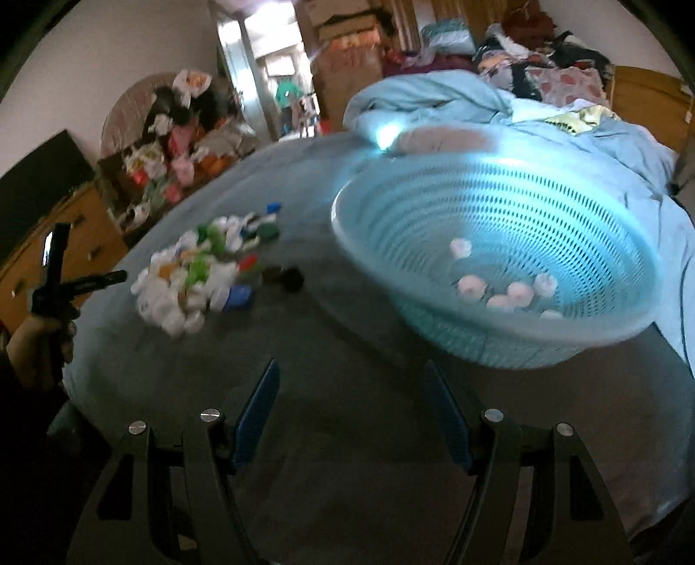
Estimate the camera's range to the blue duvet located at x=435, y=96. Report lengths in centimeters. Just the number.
73.2
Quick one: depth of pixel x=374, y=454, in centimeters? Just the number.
17.2
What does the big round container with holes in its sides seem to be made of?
It seems to be made of plastic.
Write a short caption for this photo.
A gripper reaches over a bed holding a light blue basket and a pile of colorful bottle caps in a cluttered bedroom.
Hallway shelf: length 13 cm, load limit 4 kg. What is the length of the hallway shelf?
13 cm
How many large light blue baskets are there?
One
